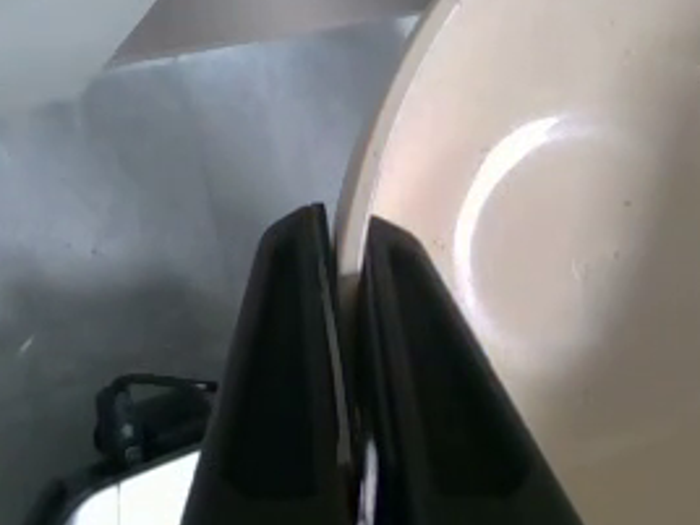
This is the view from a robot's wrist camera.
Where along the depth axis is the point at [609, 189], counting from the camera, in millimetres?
183 millimetres

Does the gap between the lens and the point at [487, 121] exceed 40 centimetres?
no

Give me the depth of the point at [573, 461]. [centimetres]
18.0 centimetres

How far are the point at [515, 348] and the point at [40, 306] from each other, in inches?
23.8 inches

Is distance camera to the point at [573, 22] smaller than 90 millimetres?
no

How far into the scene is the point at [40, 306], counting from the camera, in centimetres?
70.5 centimetres

